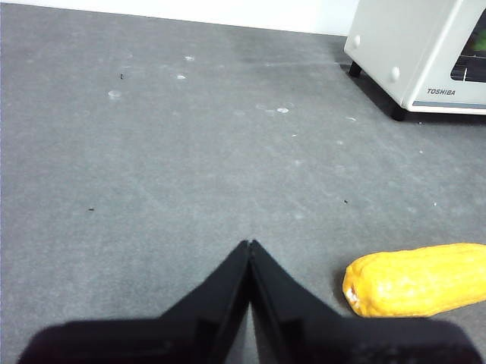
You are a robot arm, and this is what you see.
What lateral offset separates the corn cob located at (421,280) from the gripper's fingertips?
right 10.3 cm
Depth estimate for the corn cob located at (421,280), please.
~20.8 cm
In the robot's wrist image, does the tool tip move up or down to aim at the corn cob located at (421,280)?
down
